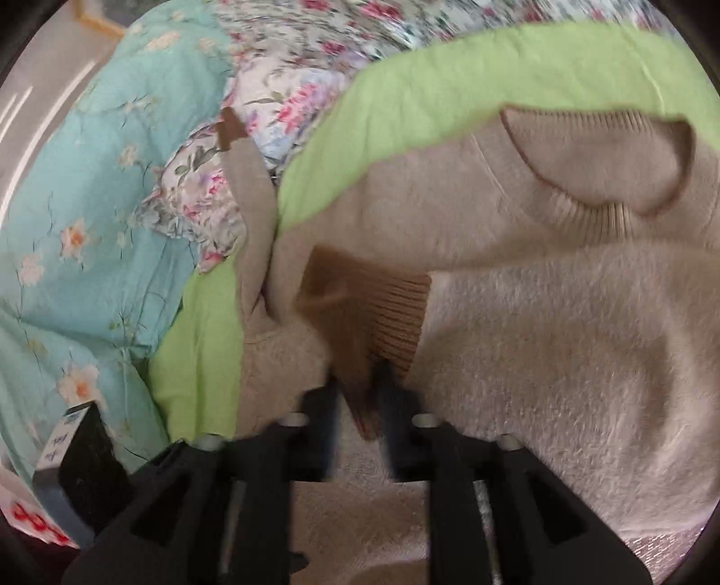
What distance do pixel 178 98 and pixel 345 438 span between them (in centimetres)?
57.9

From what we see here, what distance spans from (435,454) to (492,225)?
0.409ft

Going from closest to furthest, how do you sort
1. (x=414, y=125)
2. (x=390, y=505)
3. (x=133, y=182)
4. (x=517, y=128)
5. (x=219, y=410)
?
(x=390, y=505) < (x=517, y=128) < (x=414, y=125) < (x=219, y=410) < (x=133, y=182)

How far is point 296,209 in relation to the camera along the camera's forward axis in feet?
1.047

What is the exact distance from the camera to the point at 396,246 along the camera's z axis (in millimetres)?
176

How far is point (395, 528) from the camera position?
4.02 inches

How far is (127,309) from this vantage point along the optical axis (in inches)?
15.18

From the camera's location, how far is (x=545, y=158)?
0.124 metres

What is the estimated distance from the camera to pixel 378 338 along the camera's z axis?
0.126 meters

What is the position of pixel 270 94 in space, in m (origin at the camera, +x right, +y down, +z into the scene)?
(-0.139, -0.323, 0.338)

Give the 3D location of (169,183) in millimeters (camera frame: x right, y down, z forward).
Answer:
(-337, -203, 380)

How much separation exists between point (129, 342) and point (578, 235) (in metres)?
0.620

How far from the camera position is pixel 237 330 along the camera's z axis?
314mm

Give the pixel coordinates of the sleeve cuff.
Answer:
(374, 311)

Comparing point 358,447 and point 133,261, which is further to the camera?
point 133,261

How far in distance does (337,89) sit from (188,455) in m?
0.466

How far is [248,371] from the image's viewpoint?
8.43 inches

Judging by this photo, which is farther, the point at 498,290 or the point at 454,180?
the point at 454,180
